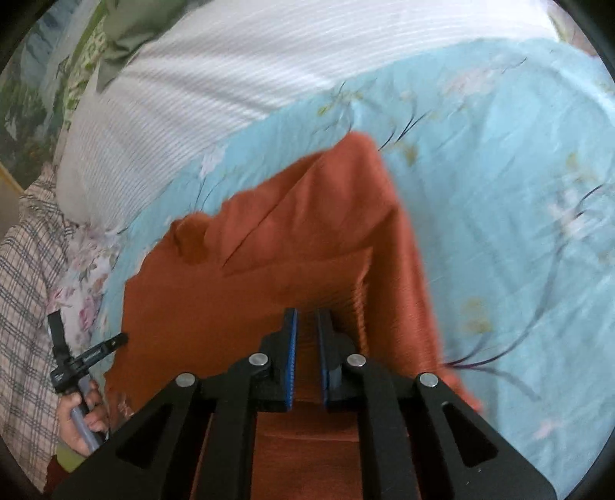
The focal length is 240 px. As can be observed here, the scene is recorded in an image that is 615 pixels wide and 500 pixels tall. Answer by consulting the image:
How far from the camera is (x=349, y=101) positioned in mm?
238

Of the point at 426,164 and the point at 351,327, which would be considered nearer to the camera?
the point at 351,327

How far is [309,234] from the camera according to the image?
0.171 metres

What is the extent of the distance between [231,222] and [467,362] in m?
0.220

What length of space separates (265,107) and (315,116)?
0.405 ft

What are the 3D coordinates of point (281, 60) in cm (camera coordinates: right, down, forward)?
(-3.6, -29.3, 27.0)

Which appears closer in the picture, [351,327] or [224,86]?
[351,327]

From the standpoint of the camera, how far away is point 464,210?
0.379 ft

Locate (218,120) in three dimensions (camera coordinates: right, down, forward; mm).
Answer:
(-153, -232, 347)

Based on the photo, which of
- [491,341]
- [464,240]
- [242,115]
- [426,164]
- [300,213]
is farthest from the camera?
[242,115]

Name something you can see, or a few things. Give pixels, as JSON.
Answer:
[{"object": "sweater", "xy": [269, 269]}, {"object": "plaid fabric", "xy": [27, 289]}]

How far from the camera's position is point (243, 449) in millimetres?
43

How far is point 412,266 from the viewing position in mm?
115

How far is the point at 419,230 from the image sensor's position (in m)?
0.130

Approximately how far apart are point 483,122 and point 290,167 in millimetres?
175

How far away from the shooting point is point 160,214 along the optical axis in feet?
1.360

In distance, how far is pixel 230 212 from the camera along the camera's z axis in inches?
9.05

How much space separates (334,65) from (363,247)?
1.023 ft
